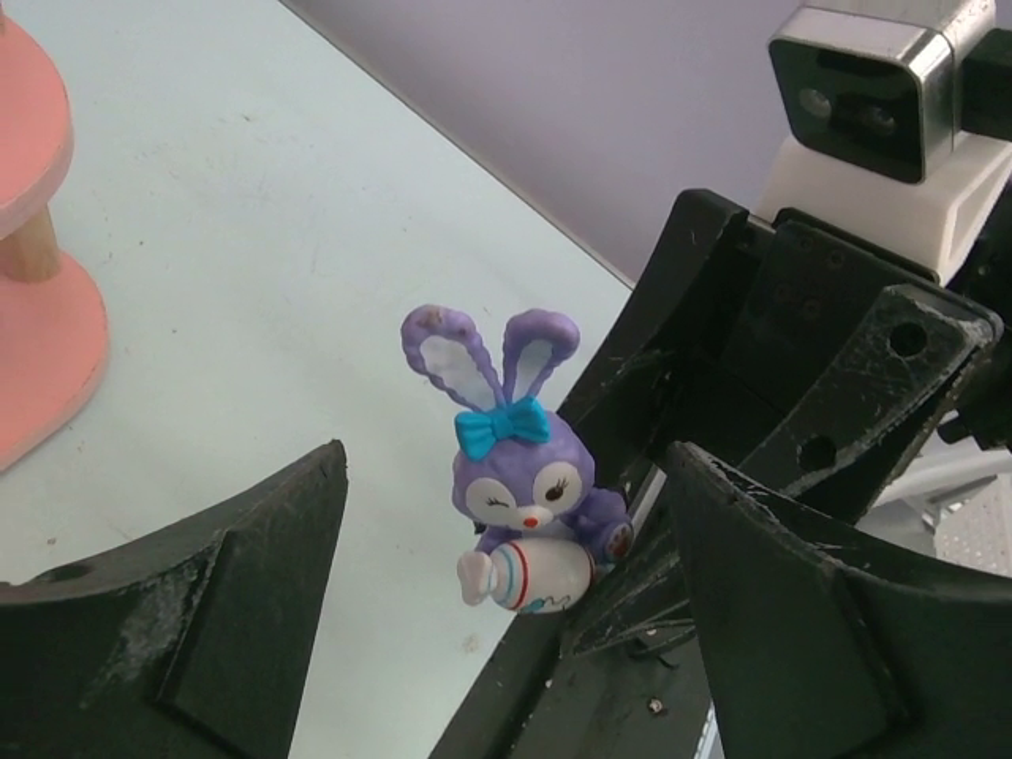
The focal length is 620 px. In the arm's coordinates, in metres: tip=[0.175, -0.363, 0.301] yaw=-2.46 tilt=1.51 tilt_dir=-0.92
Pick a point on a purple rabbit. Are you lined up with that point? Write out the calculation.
Purple rabbit: at (522, 465)
Where the gripper would land, going straight down: (503, 457)
Offset right in the picture ≈ 0.003 m
Offset up in the picture ≈ -0.003 m
Picture right, in the arm's axes = (cos(yaw), sin(yaw)) = (cos(-2.46), sin(-2.46)) = (-0.777, -0.630)
Picture up, in the arm's axes = (-sin(yaw), cos(yaw)) = (0.630, -0.777)
Move = offset right * picture right + offset up * picture up = 0.003 * (-0.777, -0.630) + (-0.003) * (0.630, -0.777) = (-0.004, 0.000) m
Goal = tip + move = (0.175, -0.363) + (-0.004, 0.000) = (0.171, -0.363) m
Length of the move = sqrt((-0.004)^2 + 0.000^2) = 0.004 m
Lined up (within 0.02 m)? 0.004 < 0.02, so yes
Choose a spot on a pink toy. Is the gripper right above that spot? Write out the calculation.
Pink toy: at (54, 331)
Where the gripper would land, going straight down: (503, 457)
Offset right in the picture ≈ -0.194 m
Offset up in the picture ≈ 0.177 m
Picture right, in the arm's axes = (cos(yaw), sin(yaw)) = (cos(-2.46), sin(-2.46)) = (-0.777, -0.630)
Picture up, in the arm's axes = (-sin(yaw), cos(yaw)) = (0.630, -0.777)
Move = offset right * picture right + offset up * picture up = -0.194 * (-0.777, -0.630) + 0.177 * (0.630, -0.777) = (0.262, -0.015) m
Goal = tip + move = (0.175, -0.363) + (0.262, -0.015) = (0.437, -0.378) m
Length of the move = sqrt(0.262^2 + (-0.015)^2) = 0.262 m
Lined up (within 0.02 m)? 0.262 >= 0.02, so no
